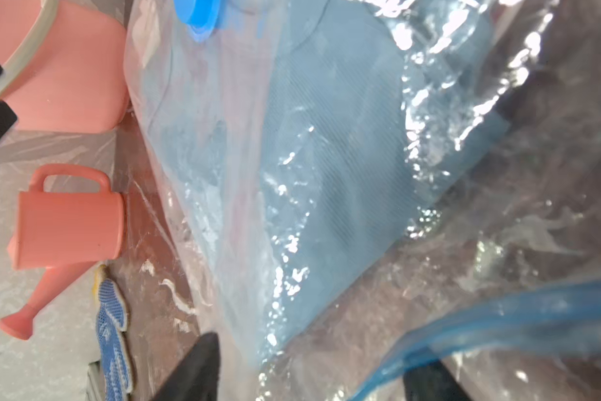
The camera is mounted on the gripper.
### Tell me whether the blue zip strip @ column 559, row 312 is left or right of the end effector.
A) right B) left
A) right

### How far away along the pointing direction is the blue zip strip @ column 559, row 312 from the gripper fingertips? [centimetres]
0.6 cm

